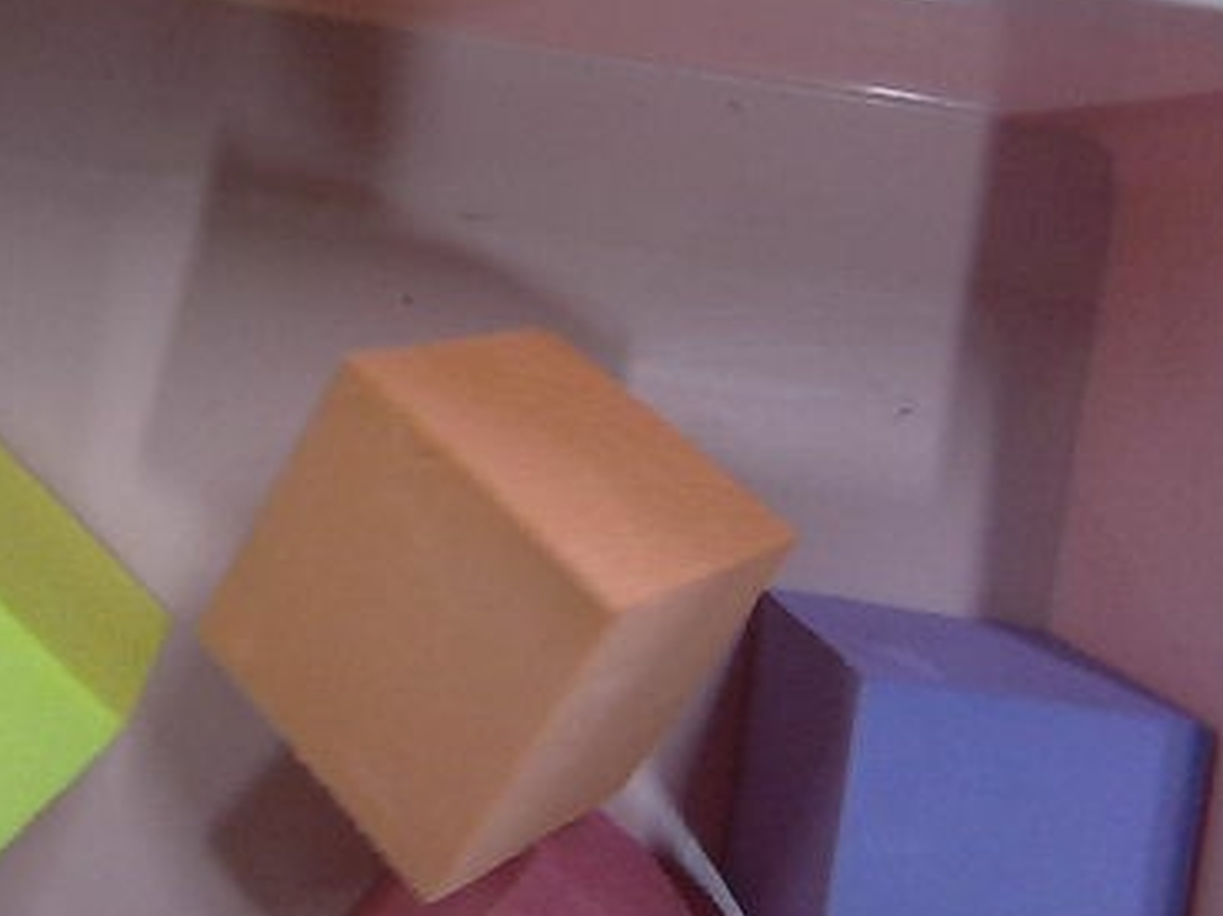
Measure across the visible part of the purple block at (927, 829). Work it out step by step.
Actual size: about 8.2 cm
Endpoints: (737, 799), (1188, 872)
Size in pixels = sqrt((1188 - 737)^2 + (872 - 799)^2) = 457 px
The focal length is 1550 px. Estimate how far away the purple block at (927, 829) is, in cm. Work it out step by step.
Depth = focal length * actual size / size in pixels = 1550 * 8.2 / 457 = 27.8 cm
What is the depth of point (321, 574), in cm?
23.7
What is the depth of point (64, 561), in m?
0.29
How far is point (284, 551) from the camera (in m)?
0.24
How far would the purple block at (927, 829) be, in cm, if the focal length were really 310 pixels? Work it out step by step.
Depth = focal length * actual size / size in pixels = 310 * 8.2 / 457 = 5.6 cm
